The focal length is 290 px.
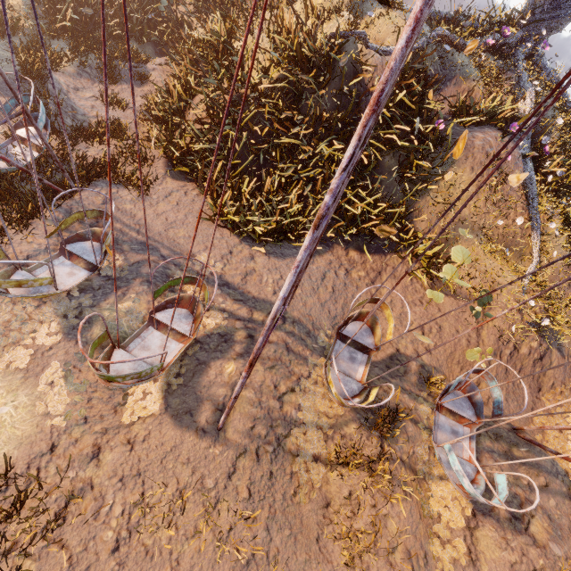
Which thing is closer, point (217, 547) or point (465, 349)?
point (217, 547)

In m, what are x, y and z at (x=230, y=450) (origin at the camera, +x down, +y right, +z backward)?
(2.70, -0.90, -4.68)

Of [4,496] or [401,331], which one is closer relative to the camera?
[4,496]

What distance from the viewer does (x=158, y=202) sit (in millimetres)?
7938

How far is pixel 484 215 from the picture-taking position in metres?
9.06

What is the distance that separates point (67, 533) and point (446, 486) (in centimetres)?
628

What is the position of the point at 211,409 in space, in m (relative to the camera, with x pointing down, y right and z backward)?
(2.20, -1.30, -5.04)

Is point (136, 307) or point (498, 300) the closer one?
point (136, 307)

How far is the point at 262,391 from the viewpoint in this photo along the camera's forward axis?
5.45 m

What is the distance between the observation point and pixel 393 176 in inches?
333

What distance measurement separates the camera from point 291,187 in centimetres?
838

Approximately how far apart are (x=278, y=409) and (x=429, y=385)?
3.90m

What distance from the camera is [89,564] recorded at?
3512 millimetres

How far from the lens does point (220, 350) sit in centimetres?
598

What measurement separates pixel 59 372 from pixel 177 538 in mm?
3153

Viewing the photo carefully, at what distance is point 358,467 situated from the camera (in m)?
5.13

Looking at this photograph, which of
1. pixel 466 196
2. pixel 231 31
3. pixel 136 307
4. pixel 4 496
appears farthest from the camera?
pixel 231 31

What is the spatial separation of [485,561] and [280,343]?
514cm

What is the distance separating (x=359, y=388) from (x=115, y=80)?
47.8 ft

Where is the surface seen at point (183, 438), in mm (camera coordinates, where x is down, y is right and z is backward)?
(2510, -1676, -4684)

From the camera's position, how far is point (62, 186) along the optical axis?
7.11 metres

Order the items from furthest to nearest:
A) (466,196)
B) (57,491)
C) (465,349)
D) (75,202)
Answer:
(466,196) > (465,349) > (75,202) > (57,491)

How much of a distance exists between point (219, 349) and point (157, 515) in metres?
2.80
